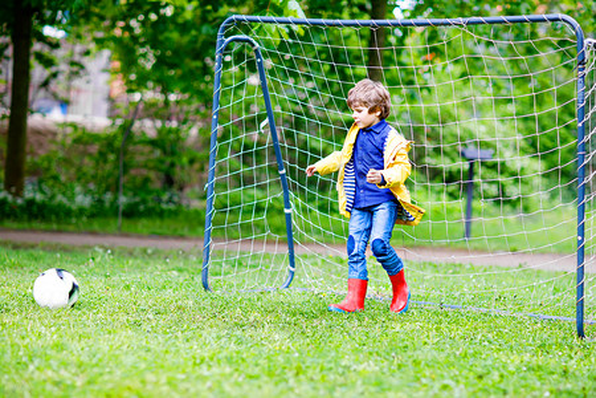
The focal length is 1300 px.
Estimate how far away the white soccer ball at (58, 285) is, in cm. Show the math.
Endpoints: (32, 289), (79, 289)
True span ≈ 30.3 cm
Span in the image = 79 - 32 = 47 px
Distance from the camera = focal length × true span / span in the image = 1300 × 30.3 / 47 = 838.1 cm
